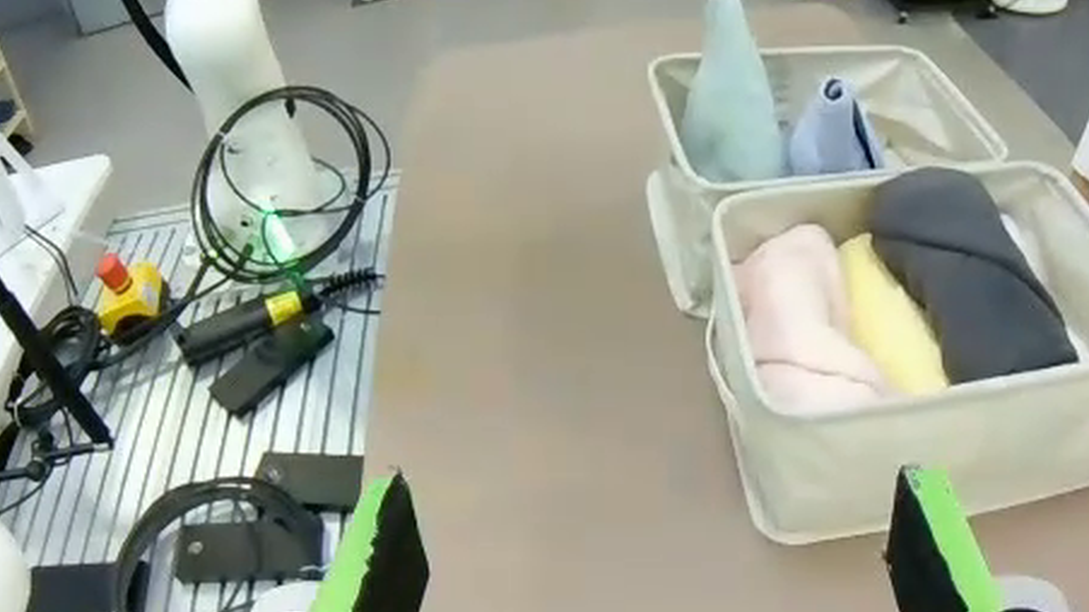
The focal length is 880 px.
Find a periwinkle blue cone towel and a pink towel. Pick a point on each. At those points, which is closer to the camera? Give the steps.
Periwinkle blue cone towel: pixel (728, 131), depth ~ 75.6 cm
Pink towel: pixel (815, 372), depth ~ 54.7 cm
Compare the depths: 54.7 < 75.6
Closer to the camera: pink towel
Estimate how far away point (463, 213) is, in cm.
86.8
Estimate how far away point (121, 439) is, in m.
0.828
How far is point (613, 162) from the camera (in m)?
0.918
